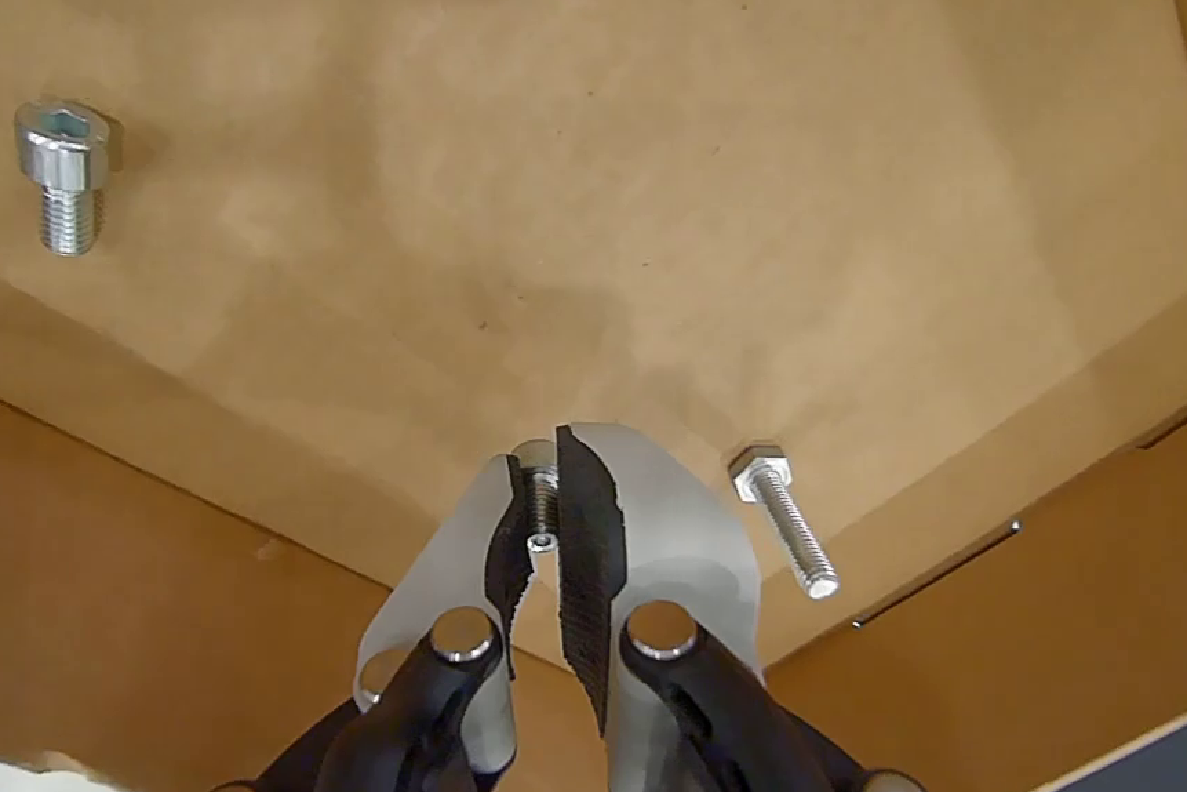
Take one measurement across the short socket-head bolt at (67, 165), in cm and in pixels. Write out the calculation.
Actual size ≈ 2.3 cm
Edges: (67, 101), (67, 255)
Apparent size = 255 − 101 = 154 px
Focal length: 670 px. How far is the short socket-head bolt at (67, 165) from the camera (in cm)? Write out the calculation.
Distance = focal length × actual size / apparent size = 670 × 2.3 / 154 = 10.0 cm
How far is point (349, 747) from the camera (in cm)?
7.3
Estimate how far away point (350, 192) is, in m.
0.110
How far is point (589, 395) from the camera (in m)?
0.143
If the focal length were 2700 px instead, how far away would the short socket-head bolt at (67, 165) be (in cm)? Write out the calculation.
Distance = focal length × actual size / apparent size = 2700 × 2.3 / 154 = 40.3 cm
